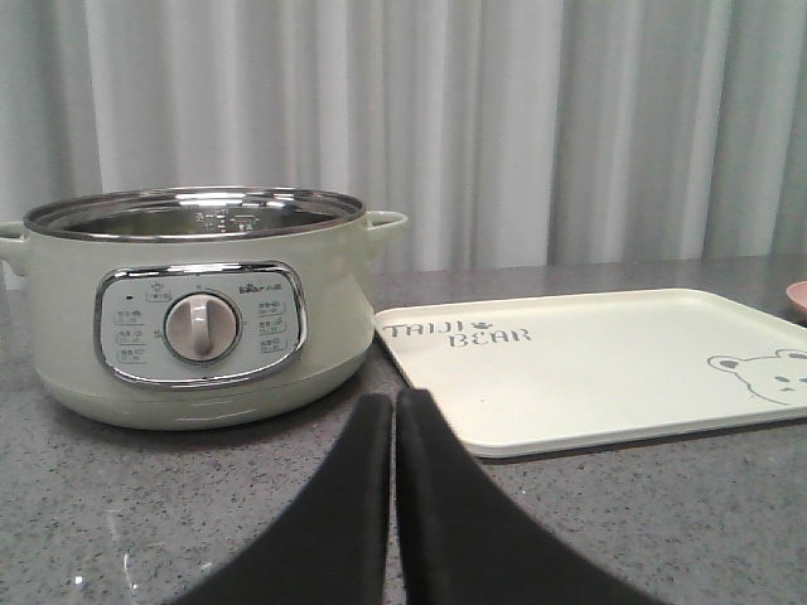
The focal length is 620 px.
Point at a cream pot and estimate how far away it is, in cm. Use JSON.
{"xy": [192, 308], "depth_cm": 34.9}
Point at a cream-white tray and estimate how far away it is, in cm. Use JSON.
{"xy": [550, 372], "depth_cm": 49.1}
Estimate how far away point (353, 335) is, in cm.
44.0
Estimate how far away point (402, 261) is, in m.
0.849
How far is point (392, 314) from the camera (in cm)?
61.8
